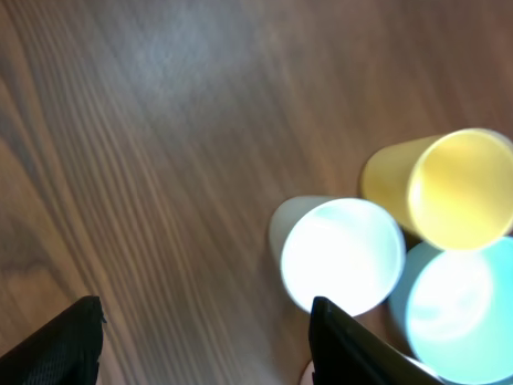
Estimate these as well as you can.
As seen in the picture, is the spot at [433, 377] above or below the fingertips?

below

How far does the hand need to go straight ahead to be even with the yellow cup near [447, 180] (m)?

0.168 m

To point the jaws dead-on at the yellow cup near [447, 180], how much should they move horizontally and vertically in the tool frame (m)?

0.177 m right; 0.040 m down

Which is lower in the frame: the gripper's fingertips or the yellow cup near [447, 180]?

the gripper's fingertips

